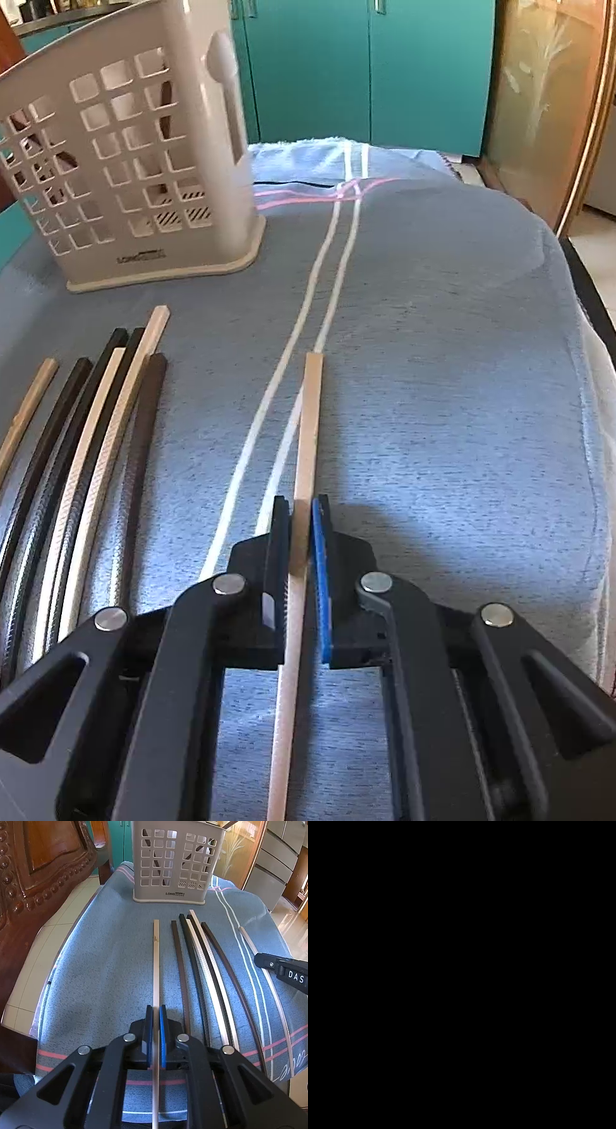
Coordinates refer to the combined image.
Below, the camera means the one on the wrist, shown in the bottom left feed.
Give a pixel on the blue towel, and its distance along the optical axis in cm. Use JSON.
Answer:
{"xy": [102, 975], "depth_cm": 14.4}

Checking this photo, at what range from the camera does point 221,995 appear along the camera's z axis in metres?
0.14

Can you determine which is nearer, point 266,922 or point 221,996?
point 221,996

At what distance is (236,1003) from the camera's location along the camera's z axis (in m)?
0.14

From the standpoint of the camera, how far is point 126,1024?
0.12 meters

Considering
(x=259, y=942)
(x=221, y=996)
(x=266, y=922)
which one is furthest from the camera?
(x=266, y=922)

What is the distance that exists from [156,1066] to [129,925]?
0.563 ft

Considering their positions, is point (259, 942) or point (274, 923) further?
point (274, 923)

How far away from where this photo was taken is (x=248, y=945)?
0.19 meters

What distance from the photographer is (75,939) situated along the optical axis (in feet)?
0.48

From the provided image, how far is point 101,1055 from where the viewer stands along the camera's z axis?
0.07 metres

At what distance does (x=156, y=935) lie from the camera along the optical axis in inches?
7.14

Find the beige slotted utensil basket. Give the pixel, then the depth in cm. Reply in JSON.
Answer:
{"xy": [170, 868], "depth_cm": 18.1}

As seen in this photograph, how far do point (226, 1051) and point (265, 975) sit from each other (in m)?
0.16

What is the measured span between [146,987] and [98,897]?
15.6cm

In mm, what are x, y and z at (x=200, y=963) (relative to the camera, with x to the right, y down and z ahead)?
(54, -13, 162)

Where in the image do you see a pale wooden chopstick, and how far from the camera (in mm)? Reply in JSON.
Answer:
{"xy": [156, 963], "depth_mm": 157}

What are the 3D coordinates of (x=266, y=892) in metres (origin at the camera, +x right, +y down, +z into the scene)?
(1.335, -0.977, 1.125)

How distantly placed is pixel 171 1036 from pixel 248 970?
5.73 inches

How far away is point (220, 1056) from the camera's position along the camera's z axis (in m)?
0.06
